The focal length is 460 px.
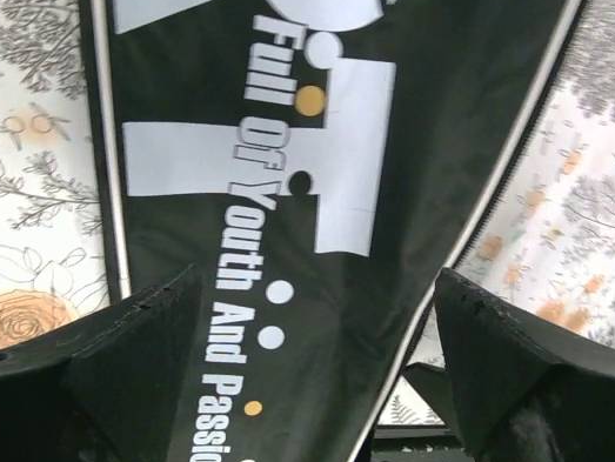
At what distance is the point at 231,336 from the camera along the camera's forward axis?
0.212m

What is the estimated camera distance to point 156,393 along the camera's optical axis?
0.112m

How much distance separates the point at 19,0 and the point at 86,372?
14.0cm

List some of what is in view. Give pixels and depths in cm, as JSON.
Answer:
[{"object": "cover", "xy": [298, 166], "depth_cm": 18.7}]

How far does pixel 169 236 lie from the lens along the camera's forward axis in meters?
0.188

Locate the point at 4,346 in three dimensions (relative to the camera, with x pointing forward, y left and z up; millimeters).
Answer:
(207, 134, -51)

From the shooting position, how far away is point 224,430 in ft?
0.752

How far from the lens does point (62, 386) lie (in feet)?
0.236

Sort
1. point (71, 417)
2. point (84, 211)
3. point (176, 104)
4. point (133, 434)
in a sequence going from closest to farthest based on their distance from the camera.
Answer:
point (71, 417), point (133, 434), point (176, 104), point (84, 211)

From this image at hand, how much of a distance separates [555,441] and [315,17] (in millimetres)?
151

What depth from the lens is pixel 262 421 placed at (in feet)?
0.773

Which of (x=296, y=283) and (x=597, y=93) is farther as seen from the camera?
(x=597, y=93)

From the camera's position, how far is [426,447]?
0.383 m

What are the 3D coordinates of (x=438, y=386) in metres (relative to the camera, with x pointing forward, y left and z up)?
(0.256, -0.073, -0.087)

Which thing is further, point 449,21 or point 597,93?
point 597,93

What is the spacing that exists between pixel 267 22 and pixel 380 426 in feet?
0.963

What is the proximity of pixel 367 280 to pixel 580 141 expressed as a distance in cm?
18.3

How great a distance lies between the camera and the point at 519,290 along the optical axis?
0.335 meters
